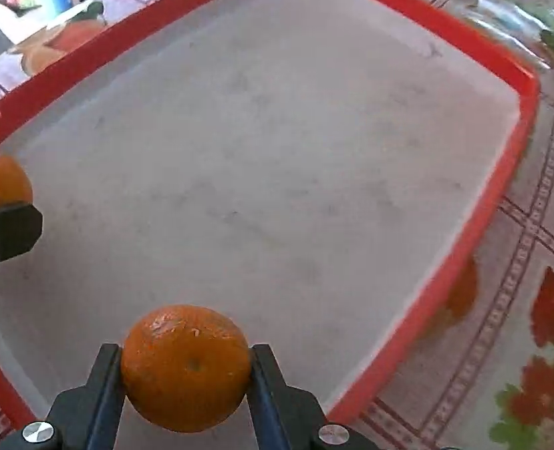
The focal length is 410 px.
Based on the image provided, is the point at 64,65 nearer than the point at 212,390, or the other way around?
the point at 212,390

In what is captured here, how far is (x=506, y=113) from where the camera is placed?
21.4 centimetres

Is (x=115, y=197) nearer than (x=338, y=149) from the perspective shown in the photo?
Yes

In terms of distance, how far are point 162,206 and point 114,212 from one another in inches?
0.83

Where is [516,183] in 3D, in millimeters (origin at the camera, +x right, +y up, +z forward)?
(130, 23, 192)

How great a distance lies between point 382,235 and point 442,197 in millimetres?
40

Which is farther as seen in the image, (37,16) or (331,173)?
(37,16)

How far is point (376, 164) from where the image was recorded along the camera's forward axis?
0.614 ft

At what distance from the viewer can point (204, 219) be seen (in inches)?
6.54

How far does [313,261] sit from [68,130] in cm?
13.9

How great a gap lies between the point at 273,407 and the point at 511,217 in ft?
0.519

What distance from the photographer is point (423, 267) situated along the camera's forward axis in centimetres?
16.2

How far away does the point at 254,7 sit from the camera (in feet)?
0.826

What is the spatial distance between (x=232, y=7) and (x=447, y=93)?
14.7 centimetres

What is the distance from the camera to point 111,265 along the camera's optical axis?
15.3 cm

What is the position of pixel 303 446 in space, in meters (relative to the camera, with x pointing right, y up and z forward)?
(0.007, -0.044, 0.075)

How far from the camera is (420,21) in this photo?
0.233m

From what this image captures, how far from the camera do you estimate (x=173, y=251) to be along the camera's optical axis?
15.8 centimetres

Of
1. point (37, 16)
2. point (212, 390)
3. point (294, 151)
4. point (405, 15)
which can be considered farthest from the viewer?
point (37, 16)

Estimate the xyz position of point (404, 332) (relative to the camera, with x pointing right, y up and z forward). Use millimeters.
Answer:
(42, -33, 123)

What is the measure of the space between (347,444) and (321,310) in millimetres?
77

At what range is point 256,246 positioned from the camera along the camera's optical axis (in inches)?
6.37

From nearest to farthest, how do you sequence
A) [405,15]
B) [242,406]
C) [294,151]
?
1. [242,406]
2. [294,151]
3. [405,15]
